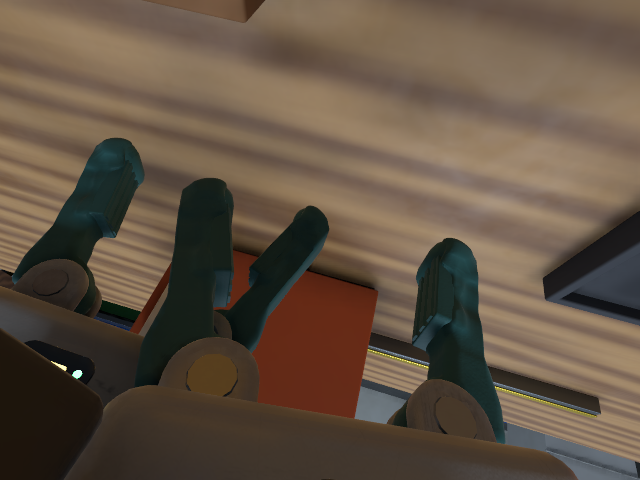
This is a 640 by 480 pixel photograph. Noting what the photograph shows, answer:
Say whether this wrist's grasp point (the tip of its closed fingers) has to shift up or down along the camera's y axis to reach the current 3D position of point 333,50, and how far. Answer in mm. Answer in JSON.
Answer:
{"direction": "up", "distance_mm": 96}

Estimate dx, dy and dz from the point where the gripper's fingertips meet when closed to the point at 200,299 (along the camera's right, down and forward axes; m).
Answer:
(-0.032, 0.017, -0.047)

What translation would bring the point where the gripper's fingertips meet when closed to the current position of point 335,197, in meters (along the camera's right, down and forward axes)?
(0.008, -0.031, 0.141)

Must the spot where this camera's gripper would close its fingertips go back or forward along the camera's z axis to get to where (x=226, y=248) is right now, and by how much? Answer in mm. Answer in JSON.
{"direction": "back", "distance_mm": 33}

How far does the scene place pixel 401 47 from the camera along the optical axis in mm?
160

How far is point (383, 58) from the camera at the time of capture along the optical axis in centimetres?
16.7

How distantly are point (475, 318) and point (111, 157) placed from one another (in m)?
0.147

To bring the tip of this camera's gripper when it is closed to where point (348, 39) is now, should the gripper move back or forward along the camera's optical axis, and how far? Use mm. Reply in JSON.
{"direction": "forward", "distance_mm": 41}

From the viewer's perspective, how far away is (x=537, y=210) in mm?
219

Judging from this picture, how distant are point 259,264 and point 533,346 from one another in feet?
1.299

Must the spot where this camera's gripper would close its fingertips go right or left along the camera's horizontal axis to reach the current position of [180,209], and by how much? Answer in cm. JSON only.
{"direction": "left", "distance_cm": 4.6}

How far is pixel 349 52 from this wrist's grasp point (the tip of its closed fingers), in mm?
105

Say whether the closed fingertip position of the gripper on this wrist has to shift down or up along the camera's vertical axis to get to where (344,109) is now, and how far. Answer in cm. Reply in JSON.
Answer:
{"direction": "up", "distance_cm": 7.5}

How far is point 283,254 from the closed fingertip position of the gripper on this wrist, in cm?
2.1

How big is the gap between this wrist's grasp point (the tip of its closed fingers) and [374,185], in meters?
0.129

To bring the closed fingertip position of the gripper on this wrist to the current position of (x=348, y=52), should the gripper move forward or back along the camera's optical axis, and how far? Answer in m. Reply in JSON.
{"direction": "forward", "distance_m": 0.046}

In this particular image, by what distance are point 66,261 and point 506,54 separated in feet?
0.648

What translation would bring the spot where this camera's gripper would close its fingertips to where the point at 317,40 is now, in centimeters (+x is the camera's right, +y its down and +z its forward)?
(-0.6, -10.0, 4.5)

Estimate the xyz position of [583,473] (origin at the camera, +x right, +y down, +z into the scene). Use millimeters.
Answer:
(2193, 1943, 2723)

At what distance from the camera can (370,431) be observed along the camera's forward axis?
0.047m
